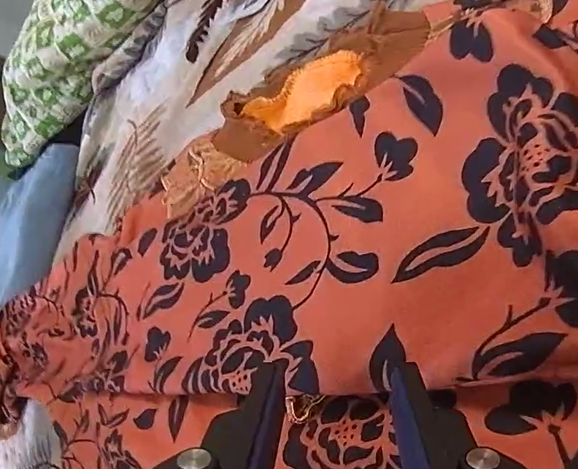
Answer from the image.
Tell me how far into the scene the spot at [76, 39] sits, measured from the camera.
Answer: 502 millimeters
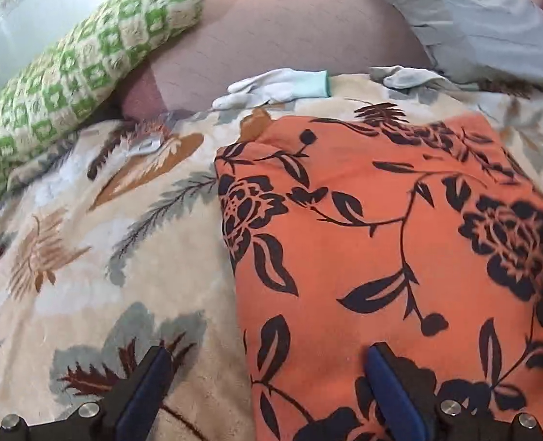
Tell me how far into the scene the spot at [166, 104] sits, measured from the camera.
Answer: 451 millimeters
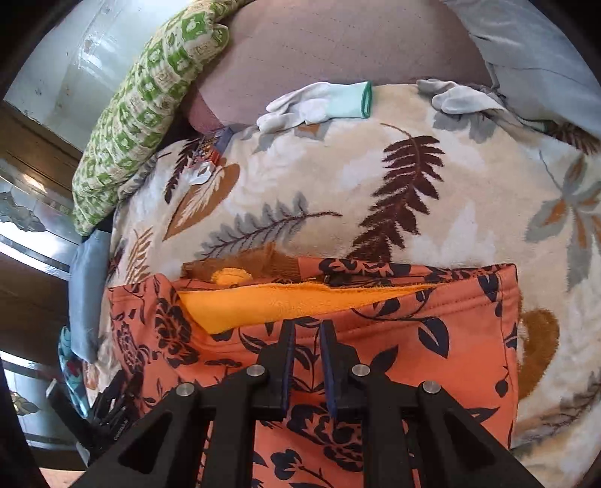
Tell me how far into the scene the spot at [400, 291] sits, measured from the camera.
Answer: 139 millimeters
